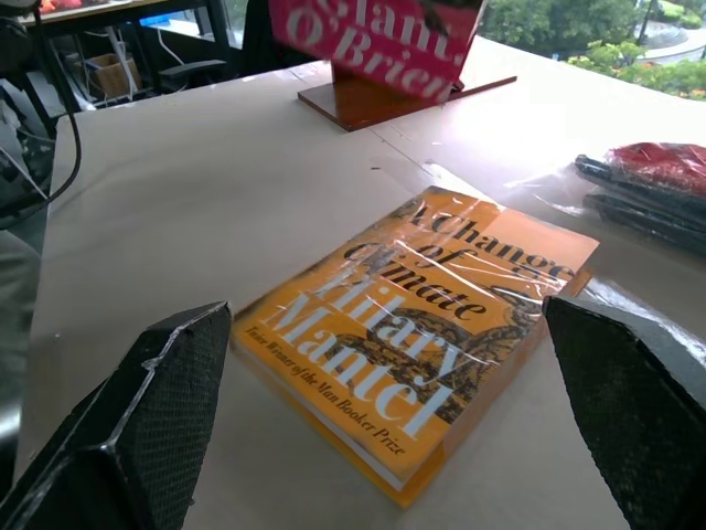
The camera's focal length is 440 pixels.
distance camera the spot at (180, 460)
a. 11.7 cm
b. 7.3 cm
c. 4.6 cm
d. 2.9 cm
b
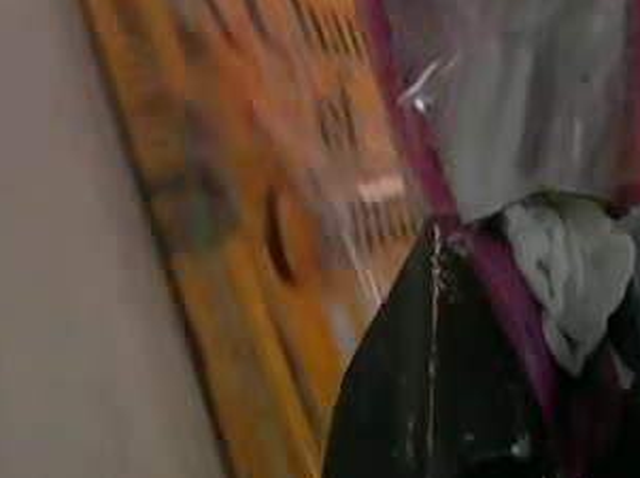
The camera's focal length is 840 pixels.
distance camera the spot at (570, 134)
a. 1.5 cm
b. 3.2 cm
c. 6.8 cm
c
